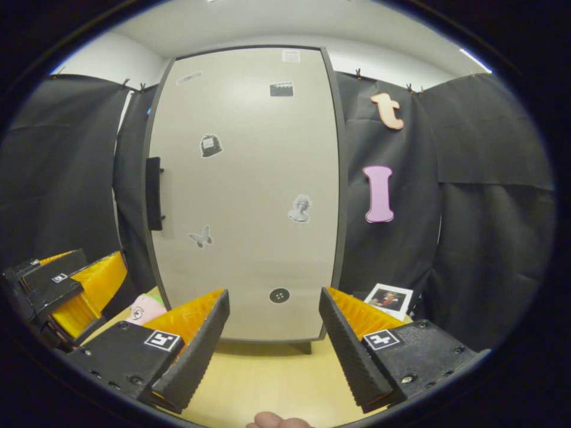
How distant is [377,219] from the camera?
1.001 m

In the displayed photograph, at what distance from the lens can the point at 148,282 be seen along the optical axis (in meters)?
0.947

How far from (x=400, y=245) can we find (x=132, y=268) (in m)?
1.770

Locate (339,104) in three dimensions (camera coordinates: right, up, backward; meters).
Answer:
(0.114, 0.251, -0.317)

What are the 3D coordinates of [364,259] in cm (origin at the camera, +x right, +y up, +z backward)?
(47.1, -30.1, -103.3)

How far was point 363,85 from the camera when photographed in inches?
35.03

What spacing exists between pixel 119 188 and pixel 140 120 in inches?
19.63

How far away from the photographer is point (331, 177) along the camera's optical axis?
1.098 ft

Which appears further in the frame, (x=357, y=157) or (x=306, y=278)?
(x=357, y=157)

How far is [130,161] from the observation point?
79.7 cm

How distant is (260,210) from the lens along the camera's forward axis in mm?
327

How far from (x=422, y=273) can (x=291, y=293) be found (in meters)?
1.276

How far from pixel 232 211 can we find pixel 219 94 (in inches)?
10.62

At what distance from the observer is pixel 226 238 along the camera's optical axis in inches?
12.76

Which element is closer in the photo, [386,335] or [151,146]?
[386,335]

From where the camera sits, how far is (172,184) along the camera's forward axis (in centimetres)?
30.2

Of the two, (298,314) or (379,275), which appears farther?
(379,275)
